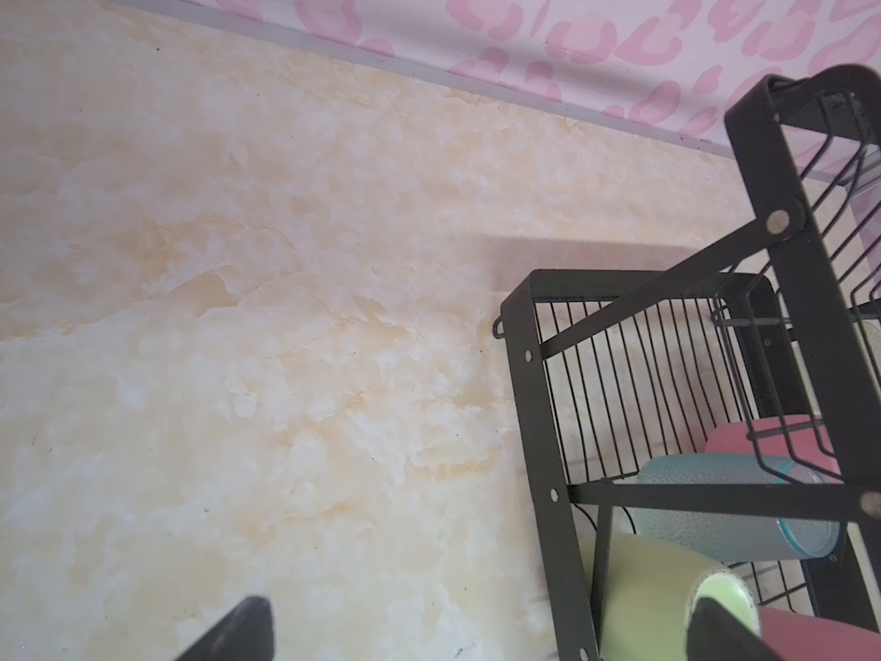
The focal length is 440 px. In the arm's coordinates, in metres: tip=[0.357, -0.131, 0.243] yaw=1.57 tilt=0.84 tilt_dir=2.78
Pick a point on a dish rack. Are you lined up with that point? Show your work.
Dish rack: pixel (824, 320)
Spot straight below the gripper: (345, 557)
Offset right in the picture ≈ 0.128 m
Offset up in the picture ≈ 0.081 m
Picture right, in the arm's axes = (cos(yaw), sin(yaw)) = (cos(1.57), sin(1.57)) = (0.001, 1.000)
Picture up, in the arm's axes = (-sin(yaw), cos(yaw)) = (-1.000, 0.001)
Move = offset right × picture right + offset up × picture up = 0.128 × (0.001, 1.000) + 0.081 × (-1.000, 0.001) = (-0.081, 0.128) m
New position = tip + move = (0.357, -0.131) + (-0.081, 0.128) = (0.276, -0.003) m
Length of the move = √((-0.081)² + 0.128²) = 0.151 m
Lined up (within 0.02 m)? 0.151 ≥ 0.02, so no
